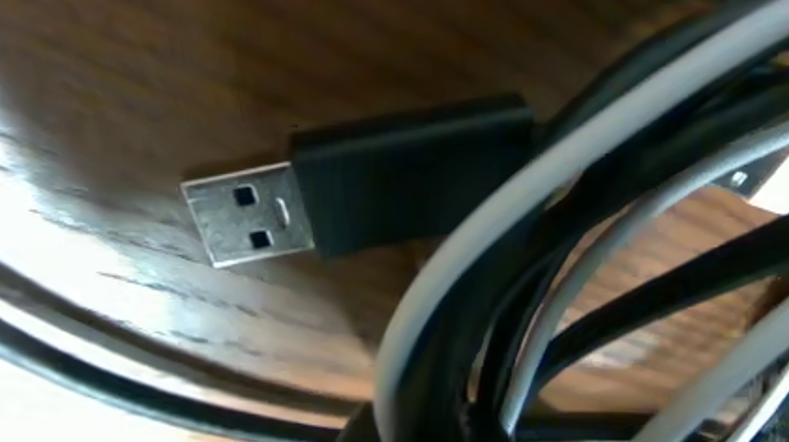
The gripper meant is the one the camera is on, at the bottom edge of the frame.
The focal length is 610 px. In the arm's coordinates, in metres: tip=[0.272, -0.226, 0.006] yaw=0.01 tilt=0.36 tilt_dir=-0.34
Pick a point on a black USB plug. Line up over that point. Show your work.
Black USB plug: pixel (325, 208)
Going straight down, the gripper lands at: (416, 439)
Gap right in the image ~ -0.009 m
Gap up in the image ~ 0.038 m
Image right, in the arm's axes = (cos(yaw), sin(yaw)) = (cos(0.01), sin(0.01)) = (1.000, 0.010)
Image up, in the arm's axes = (-sin(yaw), cos(yaw)) = (-0.010, 1.000)
Move = gap right * image right + gap up * image up = -0.009 * (1.000, 0.010) + 0.038 * (-0.010, 1.000) = (-0.009, 0.038) m
New position = tip + move = (0.272, -0.226) + (-0.009, 0.038) = (0.263, -0.188) m
Length of the move = sqrt((-0.009)**2 + 0.038**2) = 0.039 m
Lined up before the move (within 0.02 m)? 0.039 >= 0.02, so no
